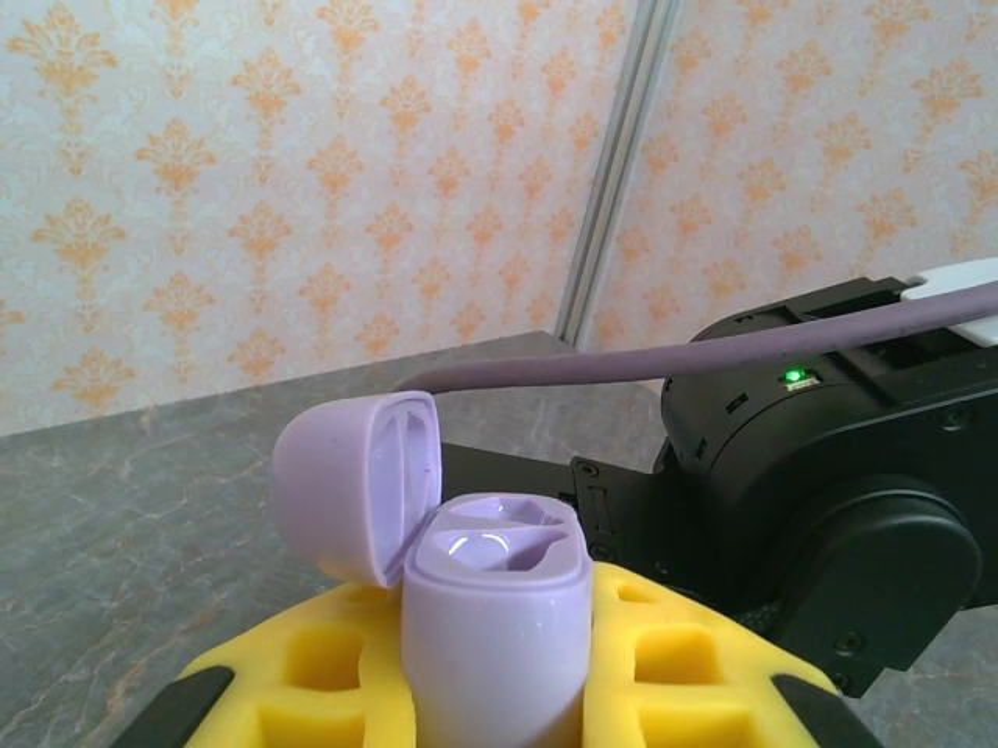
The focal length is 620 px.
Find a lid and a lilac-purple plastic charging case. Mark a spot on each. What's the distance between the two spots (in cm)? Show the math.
Lid: at (354, 466), depth ≈ 6.4 cm
Lilac-purple plastic charging case: at (479, 553), depth ≈ 7.2 cm
Difference in the image plane ≈ 1.7 cm
Depth difference = 7.2 − 6.4 = 0.8 cm
Distance = √(difference in the image plane² + depth difference²) = √(1.7² + 0.8²) = 1.9 cm
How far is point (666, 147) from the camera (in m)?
0.80
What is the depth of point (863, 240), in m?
0.66
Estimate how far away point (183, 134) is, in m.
0.48
